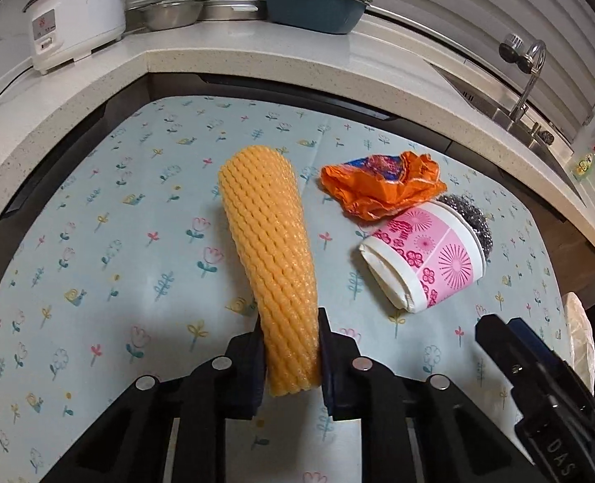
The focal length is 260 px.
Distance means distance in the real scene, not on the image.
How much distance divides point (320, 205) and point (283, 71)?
212 millimetres

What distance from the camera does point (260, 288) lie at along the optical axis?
105mm

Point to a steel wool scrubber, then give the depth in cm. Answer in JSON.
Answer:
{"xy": [467, 219], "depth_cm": 18.3}

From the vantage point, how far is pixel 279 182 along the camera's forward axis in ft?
0.443

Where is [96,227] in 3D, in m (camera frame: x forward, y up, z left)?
(0.171, 0.013, 0.173)

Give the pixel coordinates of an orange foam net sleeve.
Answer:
[270,252]

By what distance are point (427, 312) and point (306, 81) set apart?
1.010ft

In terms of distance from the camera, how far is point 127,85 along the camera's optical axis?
26.5cm

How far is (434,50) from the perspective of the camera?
57.7 cm

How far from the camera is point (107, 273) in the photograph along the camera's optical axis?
151 mm

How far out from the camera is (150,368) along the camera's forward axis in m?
0.123

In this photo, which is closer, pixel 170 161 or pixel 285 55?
pixel 170 161

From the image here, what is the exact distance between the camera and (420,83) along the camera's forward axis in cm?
33.7

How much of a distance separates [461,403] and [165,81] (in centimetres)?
47.6

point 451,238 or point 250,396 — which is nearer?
point 250,396

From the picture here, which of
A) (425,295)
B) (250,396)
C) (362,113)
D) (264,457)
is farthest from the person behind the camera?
(362,113)

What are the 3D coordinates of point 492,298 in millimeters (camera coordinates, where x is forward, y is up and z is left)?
(194, -54, -191)

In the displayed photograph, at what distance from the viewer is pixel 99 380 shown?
0.108 metres

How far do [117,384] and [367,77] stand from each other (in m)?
0.403

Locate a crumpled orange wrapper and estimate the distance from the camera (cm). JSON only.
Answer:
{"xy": [382, 182], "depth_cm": 18.5}
